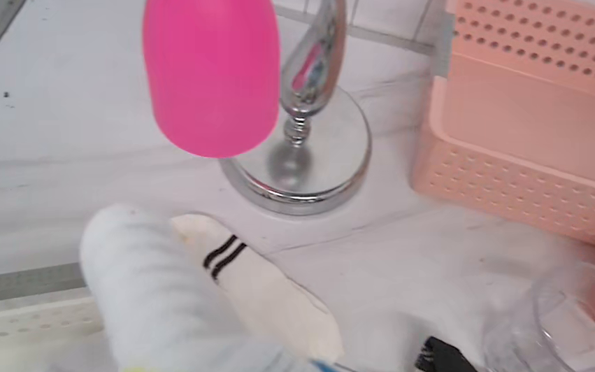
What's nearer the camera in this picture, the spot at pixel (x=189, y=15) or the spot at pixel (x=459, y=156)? the spot at pixel (x=189, y=15)
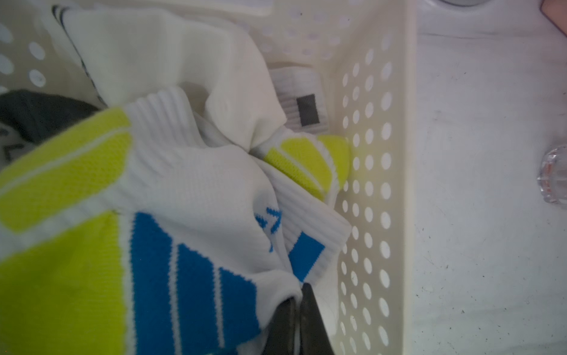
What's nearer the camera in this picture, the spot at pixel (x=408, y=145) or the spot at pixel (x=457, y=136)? the spot at pixel (x=408, y=145)
